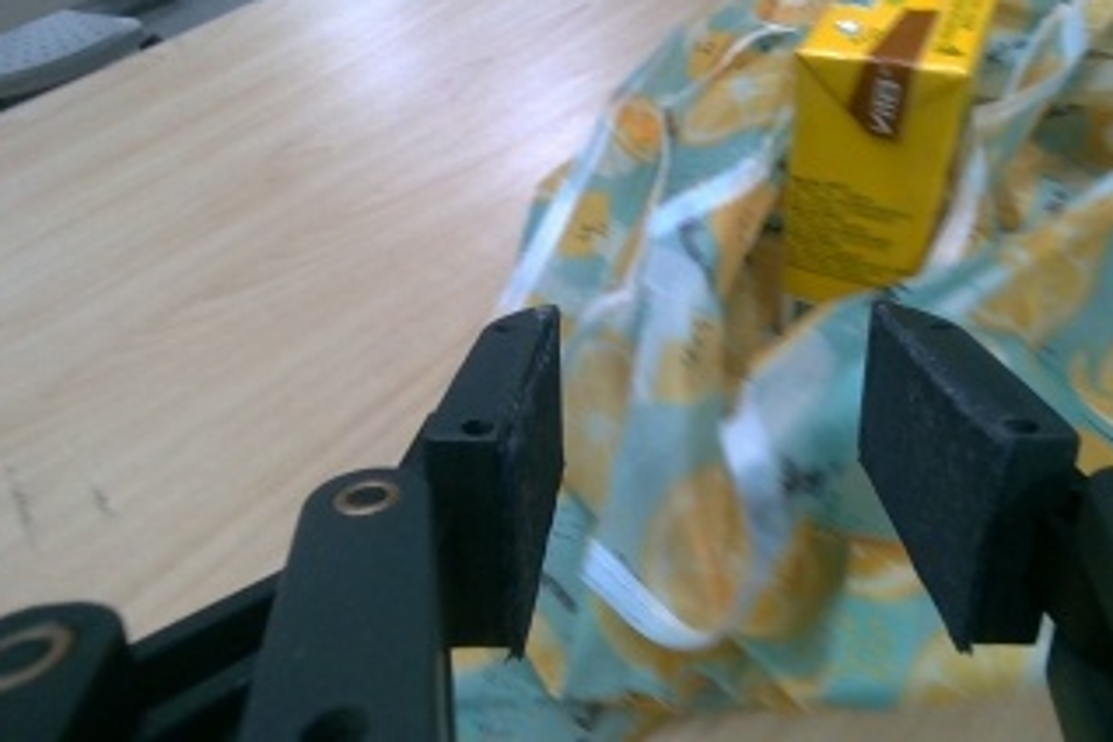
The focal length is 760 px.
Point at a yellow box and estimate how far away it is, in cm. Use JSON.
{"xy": [890, 50], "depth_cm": 17.6}
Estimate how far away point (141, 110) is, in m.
0.406
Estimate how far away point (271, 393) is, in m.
0.268
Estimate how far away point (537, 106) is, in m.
0.369
